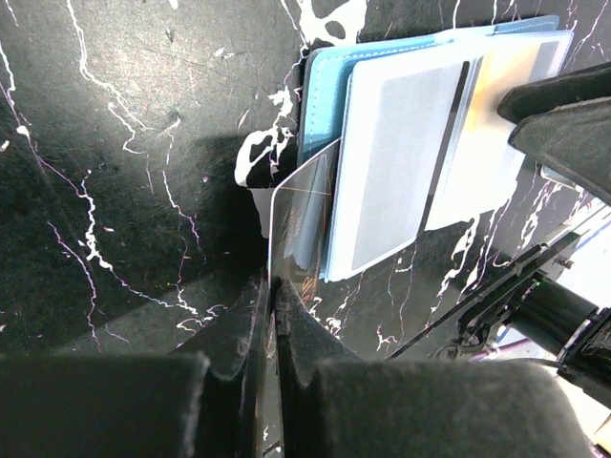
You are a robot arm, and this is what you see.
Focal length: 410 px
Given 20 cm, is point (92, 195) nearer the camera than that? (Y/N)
Y
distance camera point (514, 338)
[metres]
About 0.486 m
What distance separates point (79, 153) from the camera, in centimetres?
About 10.3 cm
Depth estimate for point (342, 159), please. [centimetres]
About 15.3 cm
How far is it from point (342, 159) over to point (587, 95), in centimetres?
About 11.5 cm
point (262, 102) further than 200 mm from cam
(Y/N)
N
